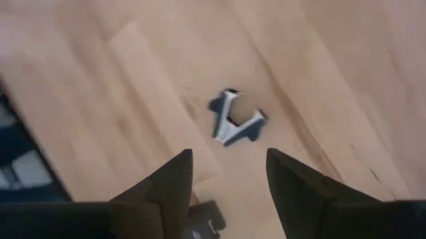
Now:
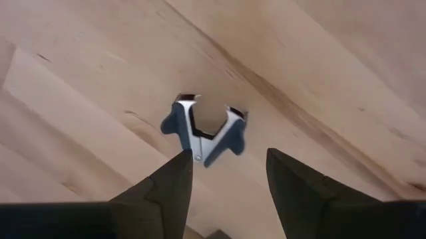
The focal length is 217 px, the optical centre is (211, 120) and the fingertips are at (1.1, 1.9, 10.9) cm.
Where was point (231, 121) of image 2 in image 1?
[256, 118]
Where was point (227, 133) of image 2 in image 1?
[249, 126]
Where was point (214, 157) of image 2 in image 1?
[234, 140]
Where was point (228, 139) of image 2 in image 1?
[248, 130]
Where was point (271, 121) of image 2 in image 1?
[283, 128]
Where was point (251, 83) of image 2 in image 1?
[280, 99]
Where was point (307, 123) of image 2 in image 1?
[308, 140]
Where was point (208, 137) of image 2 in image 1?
[234, 124]
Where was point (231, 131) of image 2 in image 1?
[253, 125]
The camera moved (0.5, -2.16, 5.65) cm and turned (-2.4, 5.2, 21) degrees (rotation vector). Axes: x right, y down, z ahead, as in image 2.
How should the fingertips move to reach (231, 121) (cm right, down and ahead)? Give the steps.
Same point in image 1: (256, 118)
Lens distortion: small
Without the rotation = (256, 118) rotated by (2.4, -5.2, -21) degrees = (231, 97)
Disparity in y = 97 - 121 = -24 px
Pixels from centre = 97 - 120 = -23 px
Depth = (focal length * move down - pixels from centre * move ahead) / disparity = (217 * (-2.16) - (-23) * 5.65) / (-24) = (-468.72 - (-129.95)) / (-24) = -338.77 / (-24) = 14.1 cm
Right of the camera = (x - centre x) * depth / focal length = (231 - 211) * 14.1 / 217 = 1.3 cm
Down from the camera = (y - centre y) * depth / focal length = (121 - 120) * 14.1 / 217 = 0.1 cm
Offset = (right, down, depth) - fingertips = (1.3, 0.1, 14.1) - (1.1, 1.9, 10.9) = (0.2, -1.8, 3.2) cm
Between the fingers? no
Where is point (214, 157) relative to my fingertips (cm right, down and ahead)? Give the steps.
Same point in image 1: (234, 140)
Lens distortion: small
Without the rotation = (234, 140) rotated by (2.4, -5.2, -21) degrees = (219, 125)
Disparity in y = 125 - 157 = -32 px
Pixels from centre = 125 - 120 = 5 px
Depth = (focal length * move down - pixels from centre * move ahead) / disparity = (217 * (-2.16) - 5 * 5.65) / (-32) = (-468.72 - 28.25) / (-32) = -496.97 / (-32) = 15.5 cm
Right of the camera = (x - centre x) * depth / focal length = (214 - 211) * 15.5 / 217 = 0.2 cm
Down from the camera = (y - centre y) * depth / focal length = (157 - 120) * 15.5 / 217 = 2.6 cm
Offset = (right, down, depth) - fingertips = (0.2, 2.6, 15.5) - (1.1, 1.9, 10.9) = (-0.9, 0.7, 4.6) cm
Between the fingers? no
